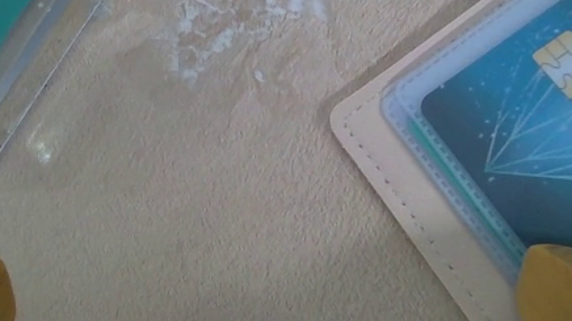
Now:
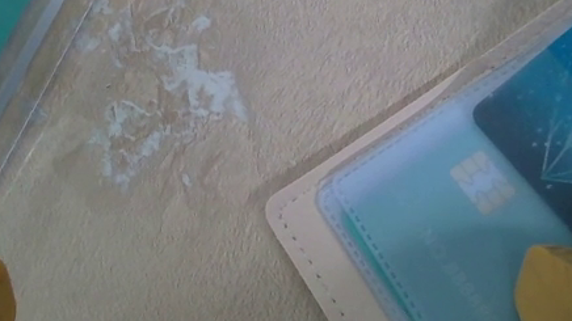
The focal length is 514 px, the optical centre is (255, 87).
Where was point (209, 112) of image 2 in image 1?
[286, 10]
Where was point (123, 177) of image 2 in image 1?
[191, 73]
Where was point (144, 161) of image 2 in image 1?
[215, 57]
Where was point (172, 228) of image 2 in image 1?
[241, 124]
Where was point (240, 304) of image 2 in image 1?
[312, 200]
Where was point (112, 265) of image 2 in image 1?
[174, 159]
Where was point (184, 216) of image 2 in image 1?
[255, 112]
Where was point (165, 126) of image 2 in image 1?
[239, 24]
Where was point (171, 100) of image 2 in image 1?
out of view
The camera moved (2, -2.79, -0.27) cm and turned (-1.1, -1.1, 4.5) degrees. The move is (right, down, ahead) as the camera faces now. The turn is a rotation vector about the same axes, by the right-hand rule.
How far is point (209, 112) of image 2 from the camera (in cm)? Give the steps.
Match in image 1: (286, 10)
Lens distortion: small
Corrected for the turn = (286, 10) rotated by (1.1, 1.1, -4.5) degrees = (289, -3)
Parallax in y = -3 - 112 = -115 px
Pixels from centre = -3 - 87 = -90 px
Depth = (focal length * move down - pixels from centre * move ahead) / parallax = (514 * (-2.79) - (-90) * (-0.27)) / (-115) = (-1434.06 - 24.3) / (-115) = -1458.36 / (-115) = 12.7 cm
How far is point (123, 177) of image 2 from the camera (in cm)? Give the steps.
Match in image 1: (191, 73)
Lens distortion: small
Corrected for the turn = (191, 73) rotated by (1.1, 1.1, -4.5) degrees = (200, 68)
Parallax in y = 68 - 177 = -109 px
Pixels from centre = 68 - 87 = -19 px
Depth = (focal length * move down - pixels from centre * move ahead) / parallax = (514 * (-2.79) - (-19) * (-0.27)) / (-109) = (-1434.06 - 5.13) / (-109) = -1439.19 / (-109) = 13.2 cm
